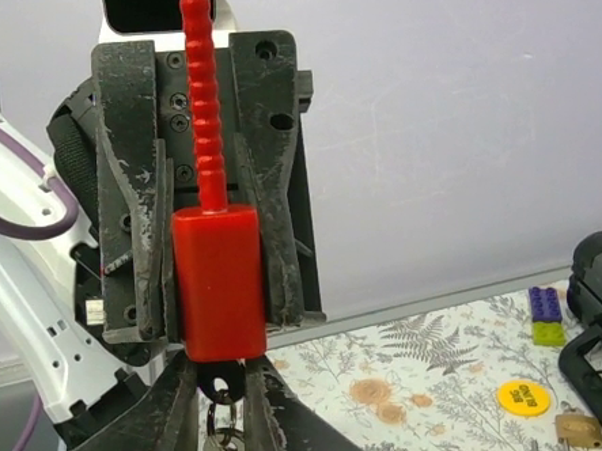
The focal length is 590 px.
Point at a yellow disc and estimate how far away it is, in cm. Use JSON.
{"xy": [525, 400], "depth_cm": 60.6}
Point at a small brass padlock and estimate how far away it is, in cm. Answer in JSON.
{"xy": [576, 427], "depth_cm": 55.3}
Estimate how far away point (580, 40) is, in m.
0.730
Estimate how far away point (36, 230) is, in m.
0.349
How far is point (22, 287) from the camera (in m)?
0.470
